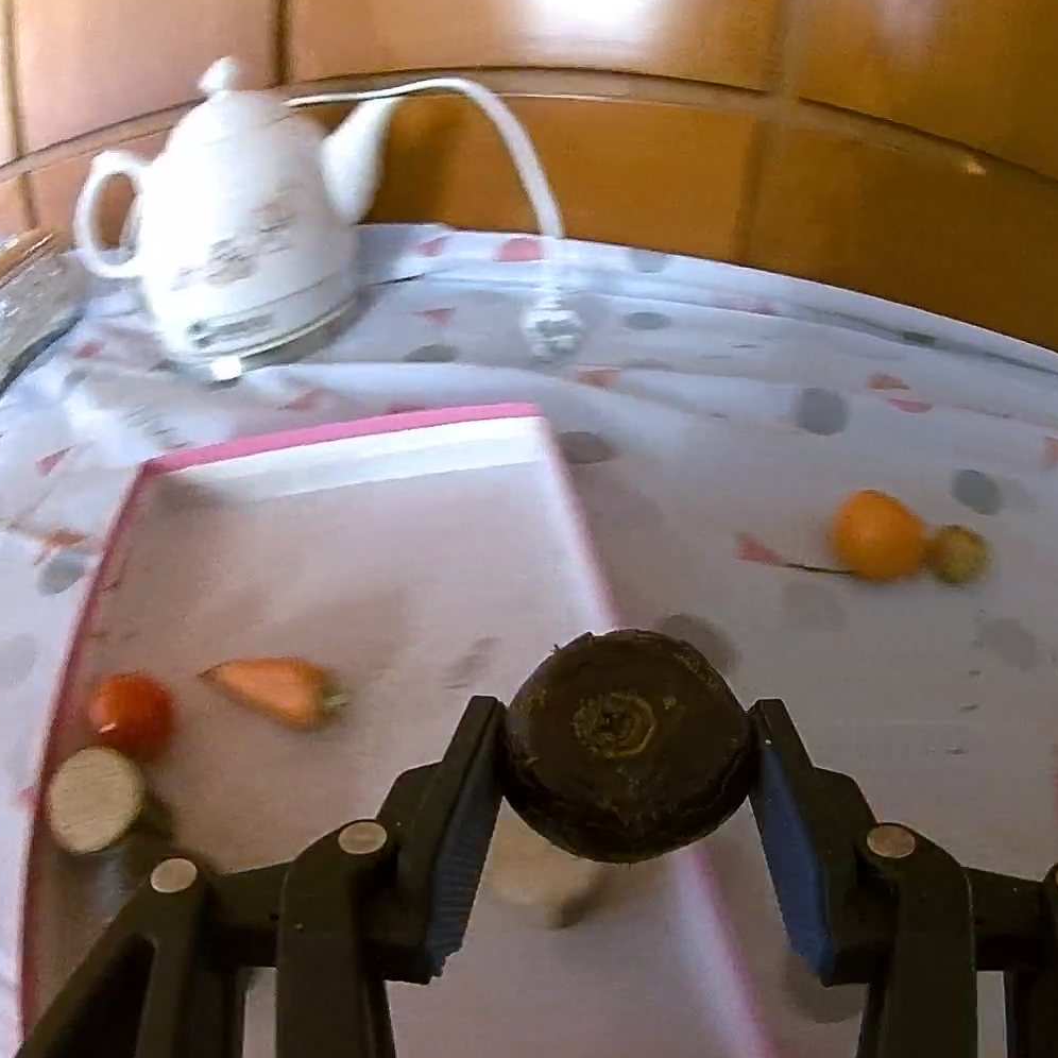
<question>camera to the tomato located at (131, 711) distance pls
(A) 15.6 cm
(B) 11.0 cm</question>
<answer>(A)</answer>
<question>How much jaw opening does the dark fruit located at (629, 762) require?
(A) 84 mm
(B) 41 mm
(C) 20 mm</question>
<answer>(B)</answer>
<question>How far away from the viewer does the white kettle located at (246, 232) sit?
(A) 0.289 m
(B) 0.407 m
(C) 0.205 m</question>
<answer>(A)</answer>
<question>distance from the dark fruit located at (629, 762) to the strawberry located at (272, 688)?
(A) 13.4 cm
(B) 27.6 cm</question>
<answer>(A)</answer>
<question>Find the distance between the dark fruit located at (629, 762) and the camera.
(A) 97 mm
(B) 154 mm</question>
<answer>(A)</answer>
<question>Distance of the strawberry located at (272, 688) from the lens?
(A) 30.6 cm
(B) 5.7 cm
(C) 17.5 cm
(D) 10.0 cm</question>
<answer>(C)</answer>
